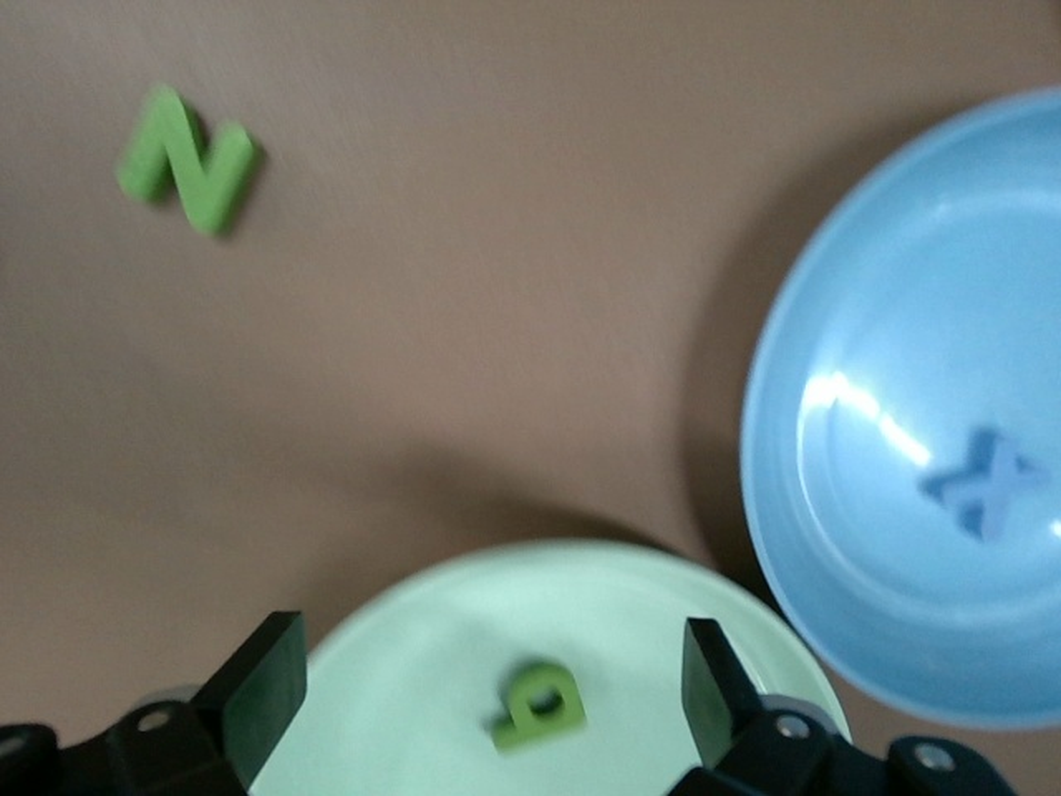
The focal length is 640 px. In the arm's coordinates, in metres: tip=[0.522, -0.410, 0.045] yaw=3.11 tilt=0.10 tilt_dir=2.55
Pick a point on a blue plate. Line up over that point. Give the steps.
Blue plate: pixel (901, 438)
Spot straight below the gripper: (492, 586)
Error right in the picture ~ 0.136 m
Error up in the picture ~ 0.042 m
Picture right, in the arm's axes = (cos(yaw), sin(yaw)) = (cos(3.11), sin(3.11)) = (-1.000, 0.032)
Picture up, in the arm's axes = (-sin(yaw), cos(yaw)) = (-0.032, -1.000)
Move = error right * picture right + error up * picture up = 0.136 * (-1.000, 0.032) + 0.042 * (-0.032, -1.000) = (-0.137, -0.038) m
New position = tip + move = (0.522, -0.410) + (-0.137, -0.038) = (0.385, -0.448) m
Length of the move = sqrt((-0.137)**2 + (-0.038)**2) = 0.142 m
Lined up already (within 0.02 m)? 0.142 >= 0.02, so no
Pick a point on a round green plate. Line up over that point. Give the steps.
Round green plate: pixel (403, 705)
Spot straight below the gripper: (492, 586)
Error right in the picture ~ -0.031 m
Error up in the picture ~ -0.041 m
Picture right, in the arm's axes = (cos(yaw), sin(yaw)) = (cos(3.11), sin(3.11)) = (-1.000, 0.032)
Picture up, in the arm's axes = (-sin(yaw), cos(yaw)) = (-0.032, -1.000)
Move = error right * picture right + error up * picture up = -0.031 * (-1.000, 0.032) + (-0.041) * (-0.032, -1.000) = (0.032, 0.040) m
New position = tip + move = (0.522, -0.410) + (0.032, 0.040) = (0.554, -0.370) m
Length of the move = sqrt(0.032**2 + 0.040**2) = 0.051 m
Lined up already (within 0.02 m)? 0.051 >= 0.02, so no
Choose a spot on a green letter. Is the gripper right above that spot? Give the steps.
Green letter: pixel (168, 148)
Spot straight below the gripper: (492, 586)
Error right in the picture ~ -0.088 m
Error up in the picture ~ 0.133 m
Picture right, in the arm's axes = (cos(yaw), sin(yaw)) = (cos(3.11), sin(3.11)) = (-1.000, 0.032)
Picture up, in the arm's axes = (-sin(yaw), cos(yaw)) = (-0.032, -1.000)
Move = error right * picture right + error up * picture up = -0.088 * (-1.000, 0.032) + 0.133 * (-0.032, -1.000) = (0.084, -0.136) m
New position = tip + move = (0.522, -0.410) + (0.084, -0.136) = (0.606, -0.546) m
Length of the move = sqrt(0.084**2 + (-0.136)**2) = 0.160 m
Lined up (within 0.02 m)? 0.160 >= 0.02, so no
